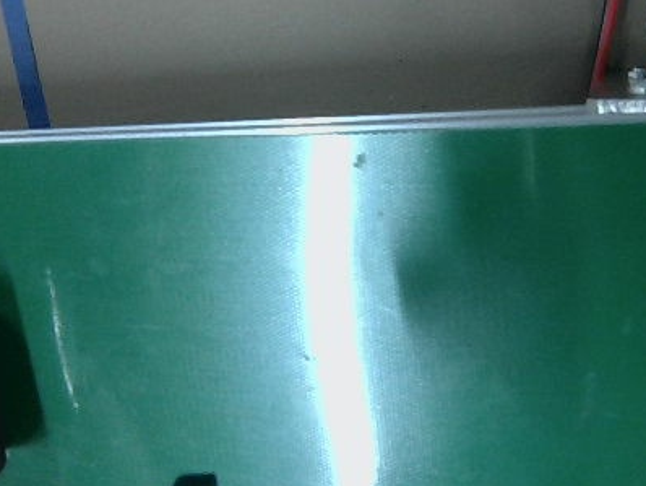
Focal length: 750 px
**Question:** is the camera less than 10 centimetres away from the surface at x=224, y=410
(yes/no)
**Answer:** no

**Question:** How distant is the surface at x=228, y=216 from the surface at x=224, y=410? Roughly is fine.
**Answer:** 5 centimetres

**Question:** Say whether the surface at x=12, y=114 is located less than 70 centimetres from the camera that shot this. (yes/no)
**Answer:** yes

**Question:** Estimate how far from the lens the surface at x=521, y=412 is. Roughly is fine.
**Answer:** 17 centimetres

**Question:** Compare the depth of the surface at x=94, y=225 and the surface at x=155, y=98. Which is farther?
**Answer:** the surface at x=155, y=98

**Question:** Depth to the surface at x=192, y=270, please. Roughly is fine.
**Answer:** 20 centimetres

